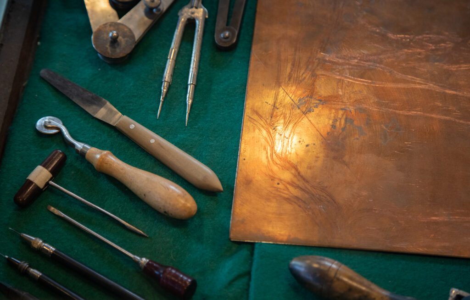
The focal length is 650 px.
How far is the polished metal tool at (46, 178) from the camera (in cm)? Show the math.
Edge pixels: (13, 200), (145, 233)
True size across the line of sight ≈ 11.7 cm
Size in the image = √((145 - 13)² + (233 - 200)²) = 136 px
Depth = focal length × true size / size in the image = 650 × 11.7 / 136 = 55.9 cm
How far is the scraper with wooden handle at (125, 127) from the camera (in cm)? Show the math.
Edge pixels: (41, 69), (222, 191)
True size across the line of sight ≈ 19.3 cm
Size in the image = √((222 - 41)² + (191 - 69)²) = 218 px
Depth = focal length × true size / size in the image = 650 × 19.3 / 218 = 57.5 cm
